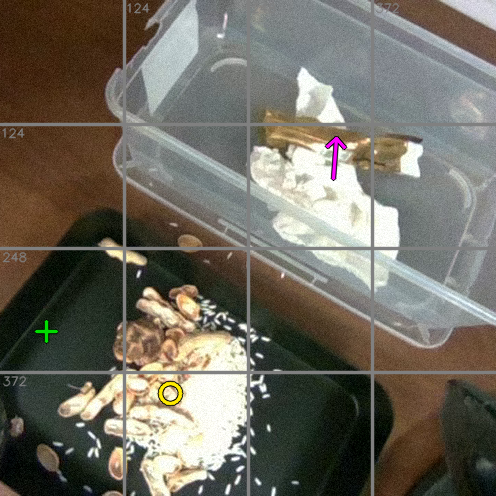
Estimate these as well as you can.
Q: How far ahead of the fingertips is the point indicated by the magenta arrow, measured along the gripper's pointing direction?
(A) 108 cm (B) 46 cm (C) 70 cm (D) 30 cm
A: D
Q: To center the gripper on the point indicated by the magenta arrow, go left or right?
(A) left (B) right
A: B
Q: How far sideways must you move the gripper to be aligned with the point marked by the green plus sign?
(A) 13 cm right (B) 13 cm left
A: B
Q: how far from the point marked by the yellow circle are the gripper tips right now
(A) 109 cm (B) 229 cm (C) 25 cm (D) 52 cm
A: C
